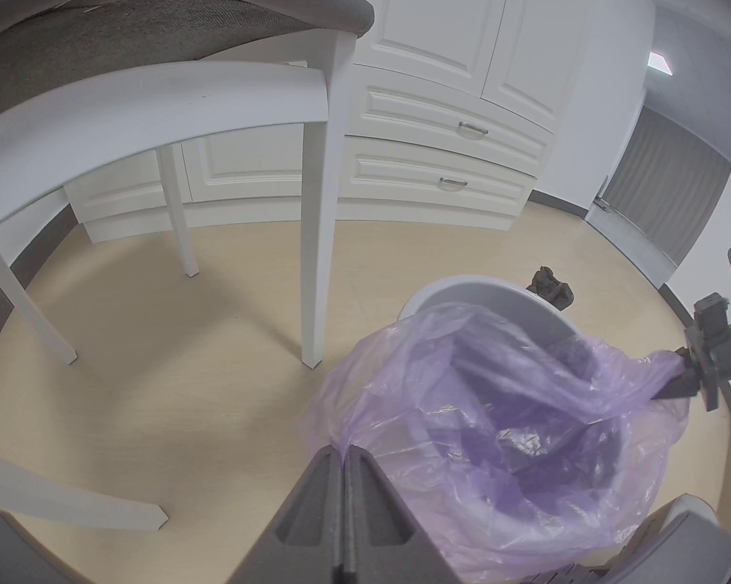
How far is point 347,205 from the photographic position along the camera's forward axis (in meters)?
0.77

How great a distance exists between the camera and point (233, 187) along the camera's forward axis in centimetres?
60.9

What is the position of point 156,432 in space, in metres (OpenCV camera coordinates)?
(-0.305, 0.200, 0.253)

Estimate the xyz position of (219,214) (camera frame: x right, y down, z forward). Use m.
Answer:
(-0.424, -0.239, 0.654)

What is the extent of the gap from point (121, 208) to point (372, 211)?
2.529 feet

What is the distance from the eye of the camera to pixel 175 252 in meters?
0.56

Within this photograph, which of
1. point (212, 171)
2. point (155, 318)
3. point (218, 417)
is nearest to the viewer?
point (218, 417)

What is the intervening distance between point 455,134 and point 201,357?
2.816ft

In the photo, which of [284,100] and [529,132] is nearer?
[284,100]

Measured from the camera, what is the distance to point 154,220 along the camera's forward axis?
1.903ft

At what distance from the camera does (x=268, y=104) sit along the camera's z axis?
0.12m

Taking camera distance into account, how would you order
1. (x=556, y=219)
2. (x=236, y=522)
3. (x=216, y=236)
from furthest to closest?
(x=556, y=219)
(x=216, y=236)
(x=236, y=522)

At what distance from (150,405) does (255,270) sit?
0.37 metres

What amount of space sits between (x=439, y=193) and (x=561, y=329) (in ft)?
2.31

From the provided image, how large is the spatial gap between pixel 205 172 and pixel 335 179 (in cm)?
56.5

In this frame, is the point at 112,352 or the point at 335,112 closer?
the point at 335,112

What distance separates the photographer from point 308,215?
0.23 metres

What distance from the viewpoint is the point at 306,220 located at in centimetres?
23.3

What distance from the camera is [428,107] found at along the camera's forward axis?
0.60 metres

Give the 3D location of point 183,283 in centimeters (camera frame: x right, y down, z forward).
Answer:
(-40.9, -2.8, 48.1)

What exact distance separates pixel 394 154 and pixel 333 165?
577 millimetres

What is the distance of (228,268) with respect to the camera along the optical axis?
0.54 metres

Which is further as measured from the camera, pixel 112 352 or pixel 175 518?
pixel 112 352
